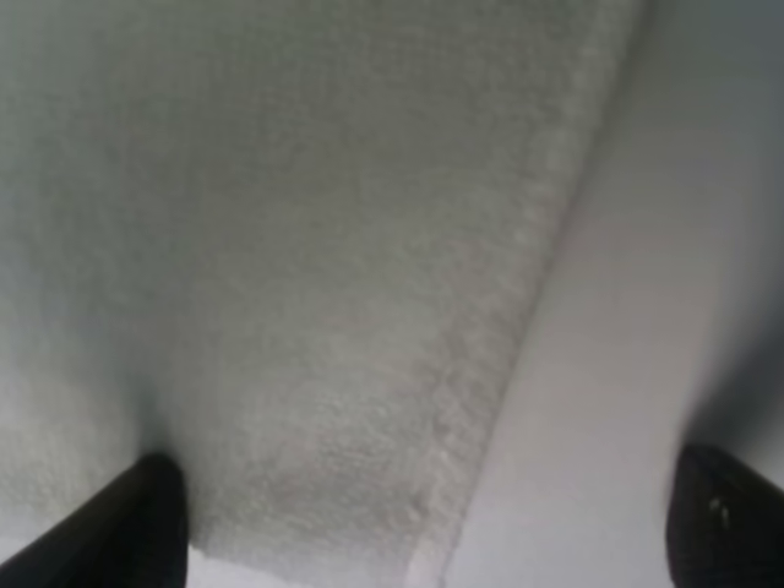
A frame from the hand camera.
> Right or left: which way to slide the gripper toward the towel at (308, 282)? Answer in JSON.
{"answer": "left"}
